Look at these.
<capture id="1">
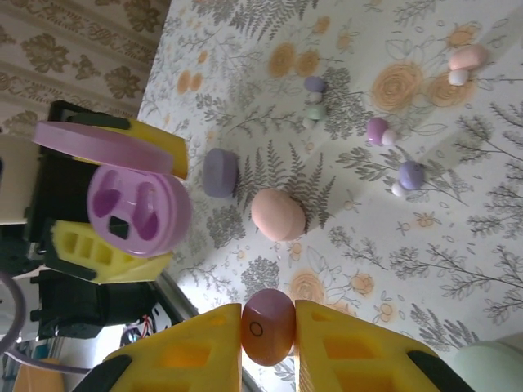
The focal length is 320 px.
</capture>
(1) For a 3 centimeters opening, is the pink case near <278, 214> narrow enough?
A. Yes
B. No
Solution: B. No
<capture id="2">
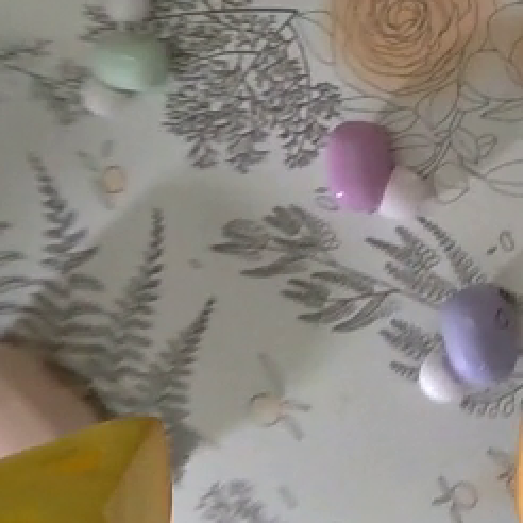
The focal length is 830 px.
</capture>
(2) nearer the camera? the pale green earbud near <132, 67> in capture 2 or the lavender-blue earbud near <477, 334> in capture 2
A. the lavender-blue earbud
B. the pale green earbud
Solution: A. the lavender-blue earbud
